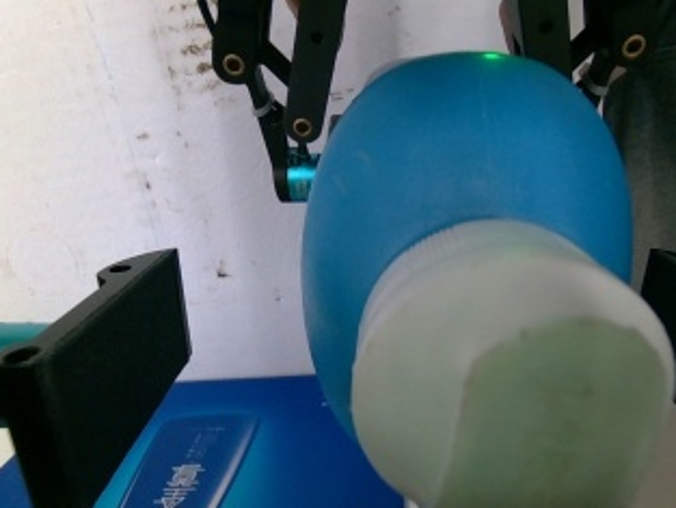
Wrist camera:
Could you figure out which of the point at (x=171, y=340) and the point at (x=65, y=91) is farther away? point at (x=65, y=91)
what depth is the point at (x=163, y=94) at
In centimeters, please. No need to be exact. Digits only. 30
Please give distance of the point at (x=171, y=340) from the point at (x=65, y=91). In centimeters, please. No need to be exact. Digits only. 27
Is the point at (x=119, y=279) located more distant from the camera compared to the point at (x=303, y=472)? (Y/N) N
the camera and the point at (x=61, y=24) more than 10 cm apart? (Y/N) Y
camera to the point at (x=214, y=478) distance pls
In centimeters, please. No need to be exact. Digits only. 27
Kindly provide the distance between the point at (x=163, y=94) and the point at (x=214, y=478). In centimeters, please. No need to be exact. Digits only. 23
